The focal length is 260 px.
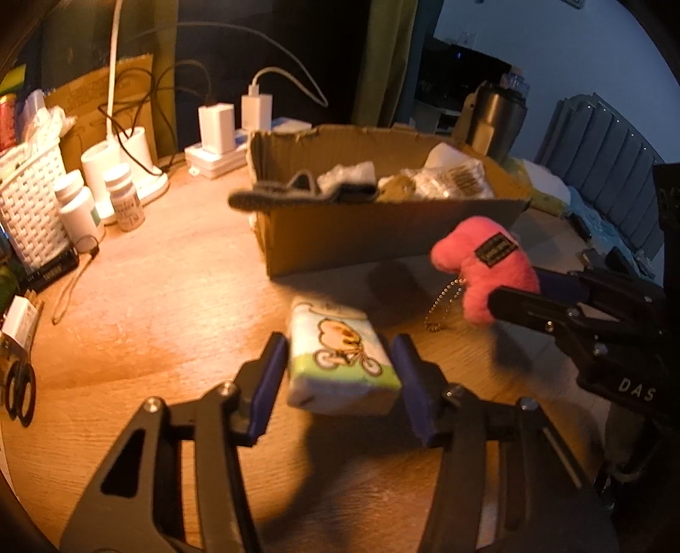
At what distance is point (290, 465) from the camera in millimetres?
106

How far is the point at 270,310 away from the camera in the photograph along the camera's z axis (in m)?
0.169

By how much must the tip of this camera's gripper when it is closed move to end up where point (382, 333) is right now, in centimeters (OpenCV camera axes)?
(2.9, 0.4, 3.7)

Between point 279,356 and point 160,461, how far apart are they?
0.065 m

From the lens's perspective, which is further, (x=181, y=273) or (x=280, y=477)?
(x=181, y=273)

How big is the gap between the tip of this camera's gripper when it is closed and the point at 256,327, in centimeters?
5.9

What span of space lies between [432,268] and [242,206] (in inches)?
6.43

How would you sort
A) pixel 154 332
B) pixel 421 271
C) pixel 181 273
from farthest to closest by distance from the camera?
pixel 421 271
pixel 181 273
pixel 154 332

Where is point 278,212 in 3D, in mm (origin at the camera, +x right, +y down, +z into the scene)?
(-32, -33, 134)

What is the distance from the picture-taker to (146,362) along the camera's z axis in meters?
0.126

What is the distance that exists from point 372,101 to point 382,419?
3.096 feet

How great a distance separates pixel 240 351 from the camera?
146 millimetres

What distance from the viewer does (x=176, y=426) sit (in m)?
0.061

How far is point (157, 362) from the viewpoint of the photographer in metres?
0.128

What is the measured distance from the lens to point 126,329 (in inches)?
5.34

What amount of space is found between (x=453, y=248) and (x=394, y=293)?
6.1 cm

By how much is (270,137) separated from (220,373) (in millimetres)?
200

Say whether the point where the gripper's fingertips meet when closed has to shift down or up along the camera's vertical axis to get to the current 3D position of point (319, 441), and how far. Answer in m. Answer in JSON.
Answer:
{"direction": "down", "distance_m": 0.053}

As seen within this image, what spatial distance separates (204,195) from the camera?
24.9 centimetres

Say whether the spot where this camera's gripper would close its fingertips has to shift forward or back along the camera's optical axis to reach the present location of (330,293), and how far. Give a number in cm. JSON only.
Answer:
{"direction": "forward", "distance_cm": 5.5}

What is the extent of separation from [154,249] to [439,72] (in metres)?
1.765

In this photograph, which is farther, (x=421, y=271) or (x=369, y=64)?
(x=369, y=64)

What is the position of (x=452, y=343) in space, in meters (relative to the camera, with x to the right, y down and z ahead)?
(0.081, 0.048, 0.168)

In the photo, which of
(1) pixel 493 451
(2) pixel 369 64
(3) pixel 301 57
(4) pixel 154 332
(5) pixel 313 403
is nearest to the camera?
(5) pixel 313 403

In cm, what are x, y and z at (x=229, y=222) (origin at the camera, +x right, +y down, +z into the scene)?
(-10.1, -4.9, 22.3)

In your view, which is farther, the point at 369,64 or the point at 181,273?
the point at 369,64

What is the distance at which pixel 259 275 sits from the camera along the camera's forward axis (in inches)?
7.38
